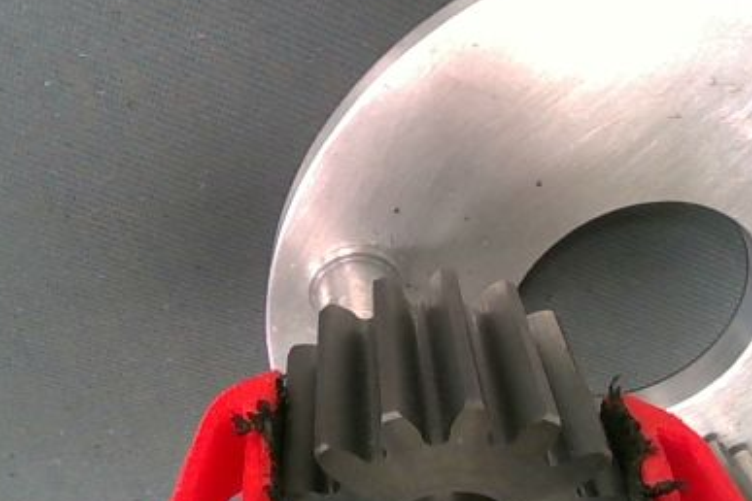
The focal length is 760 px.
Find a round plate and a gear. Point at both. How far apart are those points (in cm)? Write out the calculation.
Round plate: pixel (603, 80), depth ~ 11.9 cm
Gear: pixel (447, 465), depth ~ 8.1 cm
Gap in the image plane ~ 5.6 cm
Depth gap = 11.9 - 8.1 = 3.8 cm
Total distance = sqrt(gap in the image plane**2 + depth gap**2) = sqrt(5.6**2 + 3.8**2) = 6.8 cm
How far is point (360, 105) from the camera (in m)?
0.12
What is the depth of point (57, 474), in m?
0.16
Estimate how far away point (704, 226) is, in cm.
14.4
